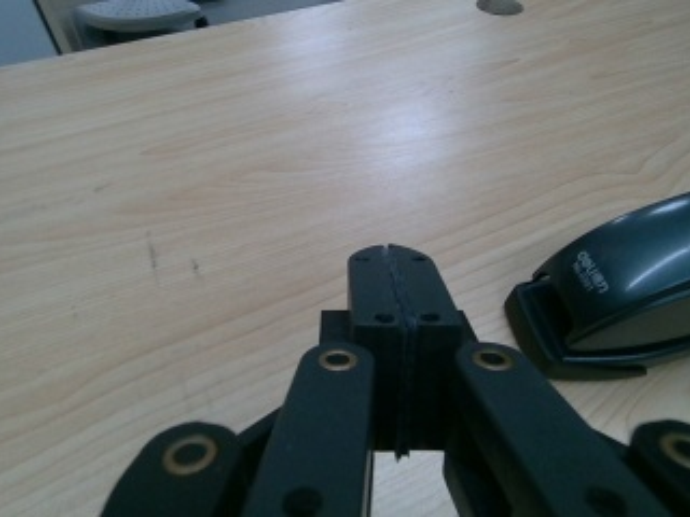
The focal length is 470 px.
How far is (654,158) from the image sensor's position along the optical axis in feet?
1.067

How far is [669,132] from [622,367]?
0.754ft

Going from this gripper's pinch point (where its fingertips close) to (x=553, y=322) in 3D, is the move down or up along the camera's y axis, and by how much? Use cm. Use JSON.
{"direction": "down", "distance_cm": 2.1}

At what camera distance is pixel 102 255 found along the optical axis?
25.9 cm

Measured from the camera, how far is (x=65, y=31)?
124.0cm

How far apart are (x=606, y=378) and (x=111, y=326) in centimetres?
23.5

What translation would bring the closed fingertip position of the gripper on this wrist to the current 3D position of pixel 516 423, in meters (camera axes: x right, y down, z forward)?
(0.014, 0.014, -0.054)

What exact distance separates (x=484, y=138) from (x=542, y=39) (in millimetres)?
185

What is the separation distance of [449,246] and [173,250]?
0.514 feet

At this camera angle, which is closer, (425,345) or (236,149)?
(425,345)

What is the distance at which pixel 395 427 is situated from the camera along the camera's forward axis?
0.275 feet

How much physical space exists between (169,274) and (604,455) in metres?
0.235

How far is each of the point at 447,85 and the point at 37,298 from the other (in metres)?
0.328

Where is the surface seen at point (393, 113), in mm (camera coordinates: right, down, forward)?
(37, -111, 358)

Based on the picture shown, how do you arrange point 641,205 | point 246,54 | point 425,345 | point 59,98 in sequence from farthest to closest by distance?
point 246,54 → point 59,98 → point 641,205 → point 425,345

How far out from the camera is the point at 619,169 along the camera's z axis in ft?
1.039

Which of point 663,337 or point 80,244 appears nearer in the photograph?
point 663,337

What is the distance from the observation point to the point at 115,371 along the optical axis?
21.3 centimetres

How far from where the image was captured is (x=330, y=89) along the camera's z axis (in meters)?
0.381

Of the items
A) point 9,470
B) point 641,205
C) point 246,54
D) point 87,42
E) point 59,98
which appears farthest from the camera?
point 87,42

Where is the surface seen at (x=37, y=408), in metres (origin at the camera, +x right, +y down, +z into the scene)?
(-0.134, 0.065, 0.201)

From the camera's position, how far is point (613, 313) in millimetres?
184

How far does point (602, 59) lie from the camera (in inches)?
16.53

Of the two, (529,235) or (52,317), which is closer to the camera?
(52,317)

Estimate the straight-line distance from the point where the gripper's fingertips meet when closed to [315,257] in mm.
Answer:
150

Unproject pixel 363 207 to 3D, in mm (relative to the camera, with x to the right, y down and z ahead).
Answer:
(11, -31, 289)

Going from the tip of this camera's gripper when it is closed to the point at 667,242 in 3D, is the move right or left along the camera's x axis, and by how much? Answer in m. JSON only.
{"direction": "right", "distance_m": 0.119}
